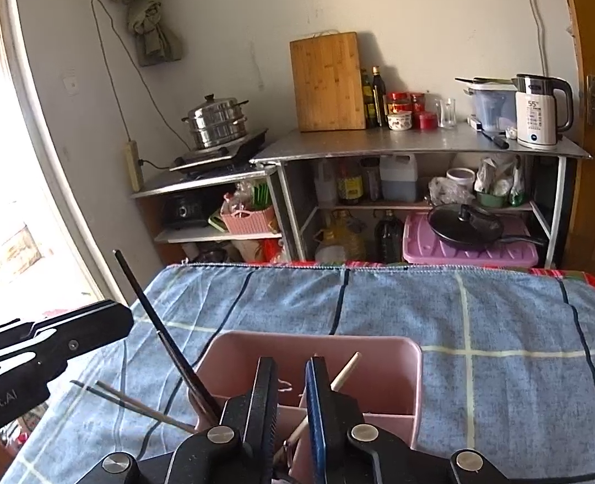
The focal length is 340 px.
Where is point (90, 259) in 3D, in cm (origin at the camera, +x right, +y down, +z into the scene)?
(-92.6, 5.5, 131.6)

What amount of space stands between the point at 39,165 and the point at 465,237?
1.667 meters

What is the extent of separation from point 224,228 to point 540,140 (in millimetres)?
1251

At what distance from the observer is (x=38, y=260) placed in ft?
10.420

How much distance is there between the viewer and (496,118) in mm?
1052

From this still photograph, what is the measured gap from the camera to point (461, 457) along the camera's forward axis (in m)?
0.061

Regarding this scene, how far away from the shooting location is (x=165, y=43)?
1437 millimetres

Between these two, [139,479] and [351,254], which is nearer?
[139,479]

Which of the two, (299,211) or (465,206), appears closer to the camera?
(465,206)

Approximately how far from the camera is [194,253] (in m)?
1.715

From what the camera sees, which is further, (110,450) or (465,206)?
(465,206)

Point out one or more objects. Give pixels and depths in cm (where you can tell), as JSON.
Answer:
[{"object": "pink divided caddy", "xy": [393, 354], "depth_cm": 20.7}, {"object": "pale chopstick", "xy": [344, 371]}, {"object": "dark chopstick", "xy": [165, 332], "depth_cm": 19.0}]

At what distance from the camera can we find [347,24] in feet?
4.078

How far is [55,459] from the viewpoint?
28.1 cm

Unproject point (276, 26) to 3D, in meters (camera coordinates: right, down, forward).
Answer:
(-0.089, -1.000, 1.339)

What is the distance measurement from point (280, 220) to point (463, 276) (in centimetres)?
92.1

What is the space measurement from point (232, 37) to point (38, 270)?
3.179 metres

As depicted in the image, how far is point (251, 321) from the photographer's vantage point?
1.508 ft
